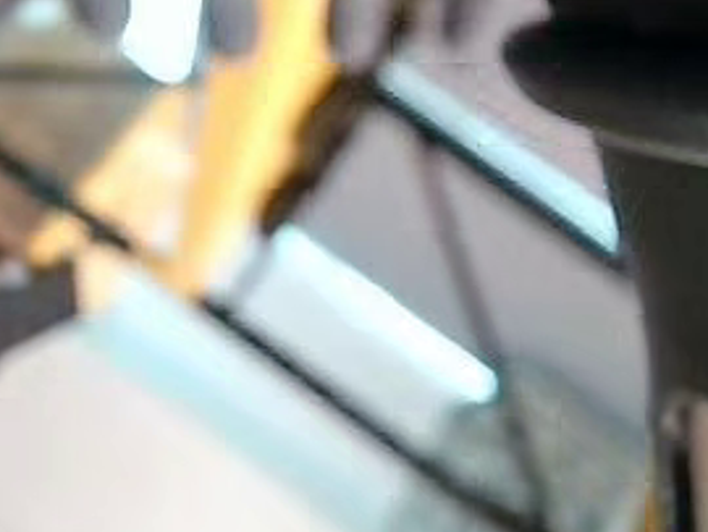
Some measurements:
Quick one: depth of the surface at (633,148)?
around 7.3 centimeters
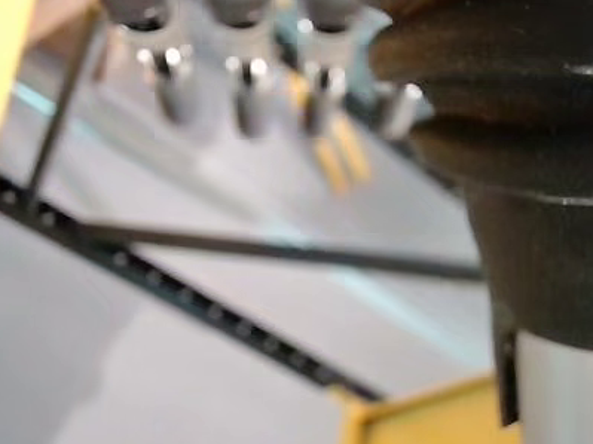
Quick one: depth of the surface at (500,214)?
around 7.5 centimeters
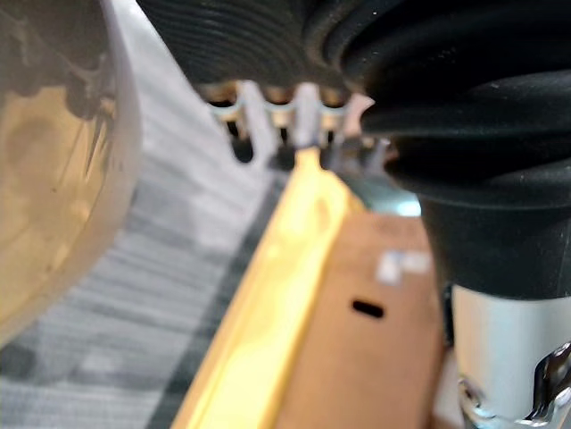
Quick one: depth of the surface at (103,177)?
around 13.5 centimeters
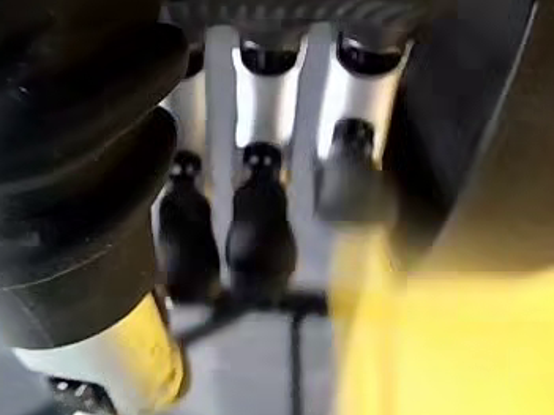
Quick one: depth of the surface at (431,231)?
around 18.1 centimeters
